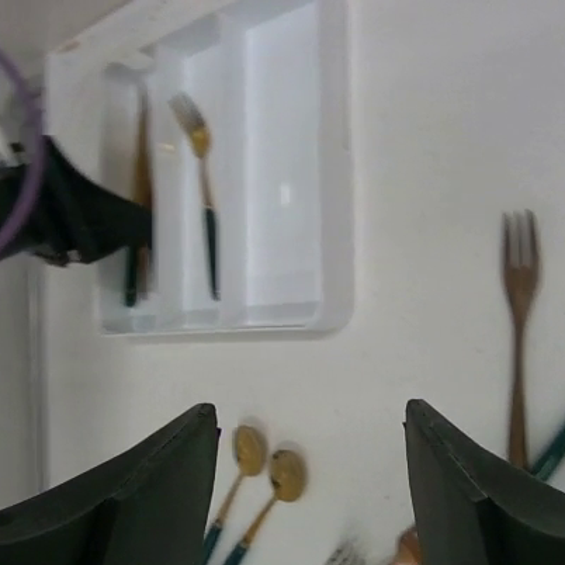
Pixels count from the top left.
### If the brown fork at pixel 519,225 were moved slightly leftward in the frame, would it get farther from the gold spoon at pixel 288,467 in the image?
no

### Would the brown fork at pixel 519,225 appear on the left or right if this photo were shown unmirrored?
right

